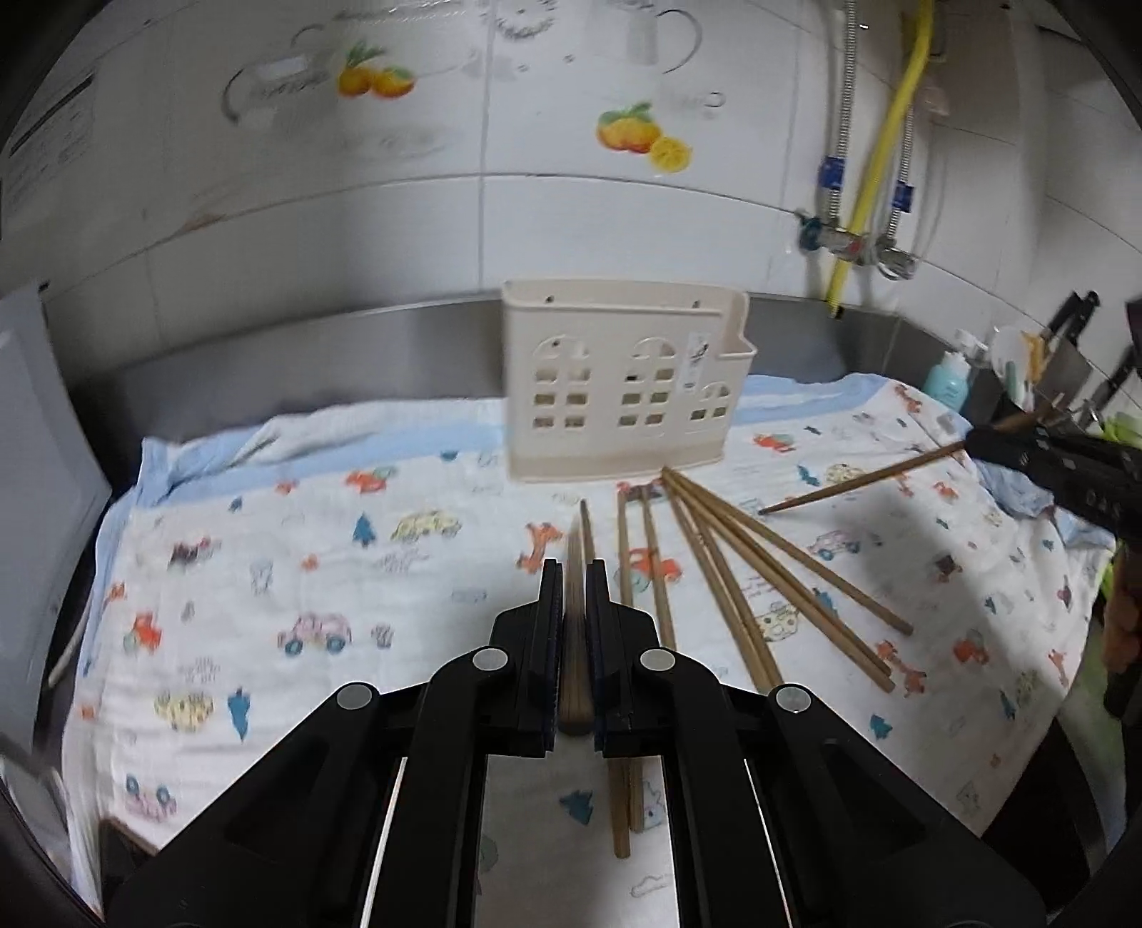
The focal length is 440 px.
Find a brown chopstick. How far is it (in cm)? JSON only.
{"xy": [573, 643], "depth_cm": 11.7}
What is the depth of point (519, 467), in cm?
33.9
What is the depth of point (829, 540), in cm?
30.8
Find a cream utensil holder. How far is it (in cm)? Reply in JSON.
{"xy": [622, 390], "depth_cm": 30.5}
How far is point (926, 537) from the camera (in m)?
0.310
